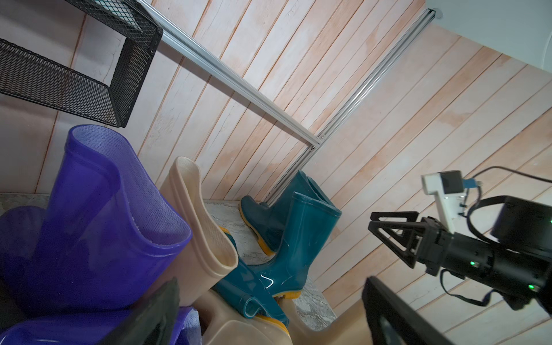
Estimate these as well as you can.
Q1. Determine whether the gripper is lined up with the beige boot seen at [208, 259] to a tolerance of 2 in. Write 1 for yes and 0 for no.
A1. 0

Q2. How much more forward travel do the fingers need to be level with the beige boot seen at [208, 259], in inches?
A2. 2.8 in.

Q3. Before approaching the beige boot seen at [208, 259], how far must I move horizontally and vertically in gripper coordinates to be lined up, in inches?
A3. Left 2.4 in and down 2.5 in.

